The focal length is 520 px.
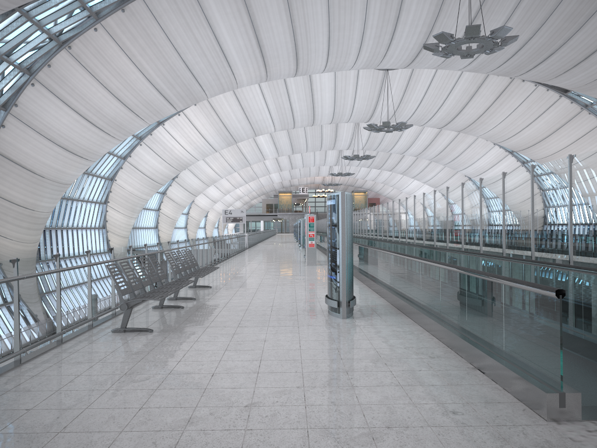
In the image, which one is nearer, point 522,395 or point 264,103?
point 522,395

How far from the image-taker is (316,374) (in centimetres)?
477

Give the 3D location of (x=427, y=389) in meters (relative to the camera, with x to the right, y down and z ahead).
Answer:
(1.07, 1.38, 4.31)

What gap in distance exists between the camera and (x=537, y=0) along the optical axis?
26603mm

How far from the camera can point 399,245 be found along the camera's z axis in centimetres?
1480

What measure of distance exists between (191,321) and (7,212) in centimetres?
2647

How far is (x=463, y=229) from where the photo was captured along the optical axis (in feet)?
33.1

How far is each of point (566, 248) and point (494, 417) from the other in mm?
3460

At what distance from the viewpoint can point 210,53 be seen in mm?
28185

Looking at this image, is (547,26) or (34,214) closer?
(547,26)

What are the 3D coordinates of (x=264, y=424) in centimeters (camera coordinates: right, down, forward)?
(-24, 138, 357)

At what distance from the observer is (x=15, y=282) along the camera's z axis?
5298mm

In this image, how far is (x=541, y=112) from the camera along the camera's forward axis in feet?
148

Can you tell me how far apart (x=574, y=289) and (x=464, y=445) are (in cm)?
326

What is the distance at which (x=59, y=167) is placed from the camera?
30295 mm

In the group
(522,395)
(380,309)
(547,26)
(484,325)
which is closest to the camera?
(522,395)

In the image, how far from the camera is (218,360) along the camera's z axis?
5300 millimetres

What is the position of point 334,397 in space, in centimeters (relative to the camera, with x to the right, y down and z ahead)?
(29, 138, 412)

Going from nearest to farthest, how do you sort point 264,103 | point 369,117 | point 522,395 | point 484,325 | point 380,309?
1. point 522,395
2. point 484,325
3. point 380,309
4. point 264,103
5. point 369,117

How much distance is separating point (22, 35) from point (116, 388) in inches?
907

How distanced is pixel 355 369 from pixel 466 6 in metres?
26.9

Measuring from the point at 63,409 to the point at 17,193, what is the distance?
1148 inches

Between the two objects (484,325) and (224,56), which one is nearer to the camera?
(484,325)
